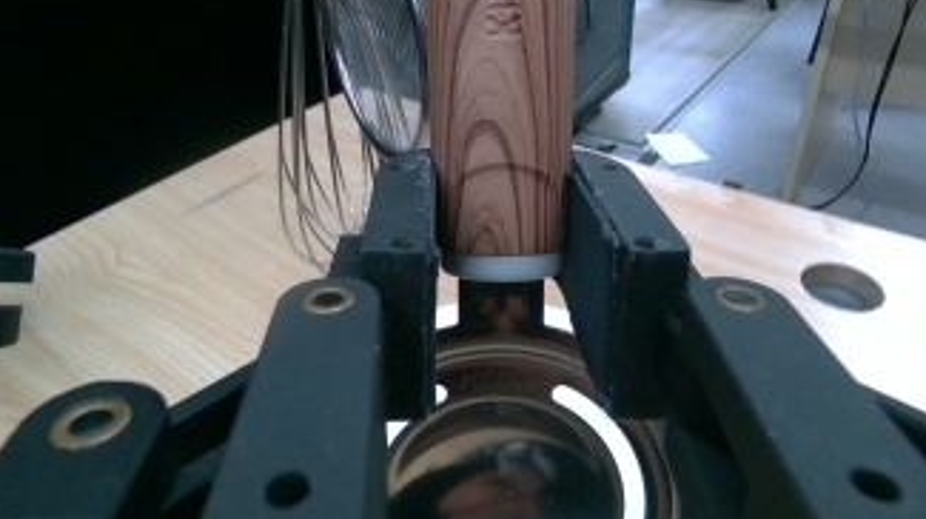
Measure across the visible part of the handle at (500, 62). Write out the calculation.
True span ≈ 2.3 cm
Endpoints: (428, 62), (574, 62)
Span in pixels = 574 − 428 = 146 px
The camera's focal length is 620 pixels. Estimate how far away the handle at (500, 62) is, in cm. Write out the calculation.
Depth = focal length × true span / span in pixels = 620 × 2.3 / 146 = 9.8 cm
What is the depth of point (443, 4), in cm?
9.4
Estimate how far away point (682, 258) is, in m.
0.075
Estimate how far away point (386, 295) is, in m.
0.075
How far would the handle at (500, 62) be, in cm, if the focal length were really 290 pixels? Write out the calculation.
Depth = focal length × true span / span in pixels = 290 × 2.3 / 146 = 4.6 cm
